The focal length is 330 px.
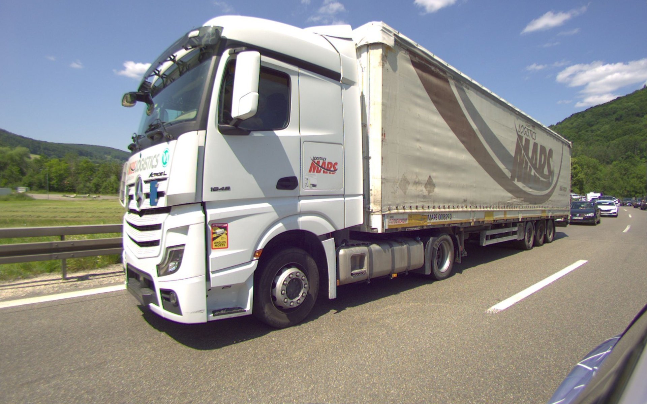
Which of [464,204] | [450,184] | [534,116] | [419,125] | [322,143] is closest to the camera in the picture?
[322,143]

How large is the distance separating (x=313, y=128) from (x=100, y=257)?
6.00 metres

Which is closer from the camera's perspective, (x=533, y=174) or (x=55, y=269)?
(x=55, y=269)

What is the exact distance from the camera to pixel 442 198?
6.30 metres

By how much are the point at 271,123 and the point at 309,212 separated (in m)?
1.14

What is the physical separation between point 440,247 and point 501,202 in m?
3.22

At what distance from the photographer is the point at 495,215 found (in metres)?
8.09

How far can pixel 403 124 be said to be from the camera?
17.7ft

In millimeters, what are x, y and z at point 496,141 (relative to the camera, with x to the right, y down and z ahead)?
(4308, -1326, 8138)

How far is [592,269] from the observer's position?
724 centimetres

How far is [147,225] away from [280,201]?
190cm

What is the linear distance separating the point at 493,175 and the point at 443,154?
100 inches

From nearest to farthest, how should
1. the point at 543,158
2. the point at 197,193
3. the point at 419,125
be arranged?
1. the point at 197,193
2. the point at 419,125
3. the point at 543,158

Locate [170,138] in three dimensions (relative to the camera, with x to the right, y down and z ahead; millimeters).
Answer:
(-1705, -658, 3837)

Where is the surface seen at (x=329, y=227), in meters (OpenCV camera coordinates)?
(0.13, 0.37, 4.33)

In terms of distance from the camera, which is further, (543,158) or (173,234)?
(543,158)

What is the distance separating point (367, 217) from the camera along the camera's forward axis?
199 inches

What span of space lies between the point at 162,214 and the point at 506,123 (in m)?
8.46

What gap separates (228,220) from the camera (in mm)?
3439

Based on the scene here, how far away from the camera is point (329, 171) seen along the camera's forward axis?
4376mm

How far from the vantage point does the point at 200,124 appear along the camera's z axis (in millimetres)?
3419

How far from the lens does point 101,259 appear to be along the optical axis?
7.31 metres

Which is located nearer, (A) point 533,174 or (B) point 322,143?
(B) point 322,143
